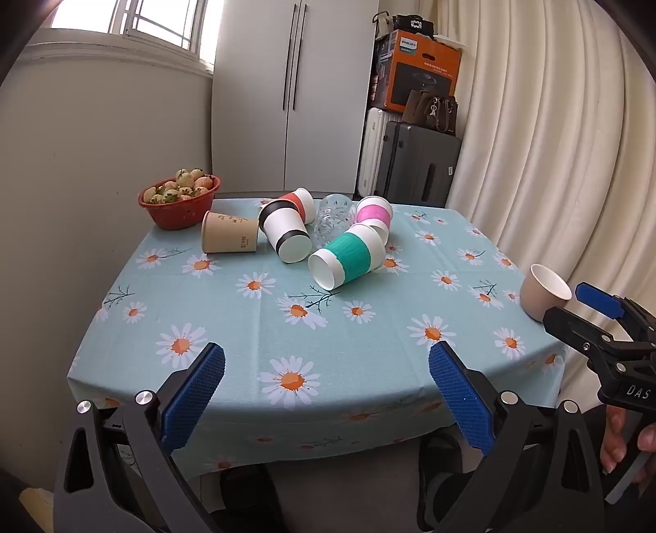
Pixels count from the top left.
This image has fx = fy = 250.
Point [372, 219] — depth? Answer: 425 mm
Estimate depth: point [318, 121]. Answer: 1426 mm
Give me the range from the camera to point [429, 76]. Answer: 1046 mm
